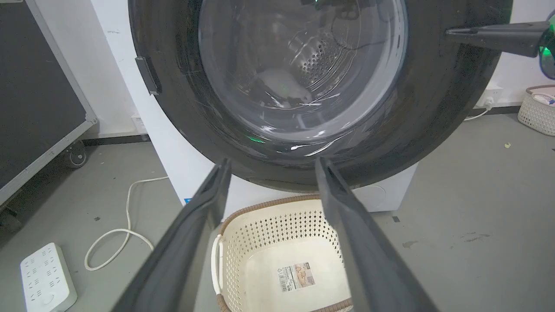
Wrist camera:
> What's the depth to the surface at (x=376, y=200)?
Its depth is about 57.8 cm.
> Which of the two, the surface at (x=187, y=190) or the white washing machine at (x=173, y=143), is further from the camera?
The surface at (x=187, y=190) is more distant.
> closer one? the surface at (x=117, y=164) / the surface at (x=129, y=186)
The surface at (x=129, y=186) is in front.
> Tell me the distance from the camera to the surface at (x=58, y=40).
81.2 cm from the camera.
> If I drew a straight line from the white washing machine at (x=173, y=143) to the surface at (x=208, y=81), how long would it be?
roughly 16.2 cm
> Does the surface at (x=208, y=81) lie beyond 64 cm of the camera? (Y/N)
N.
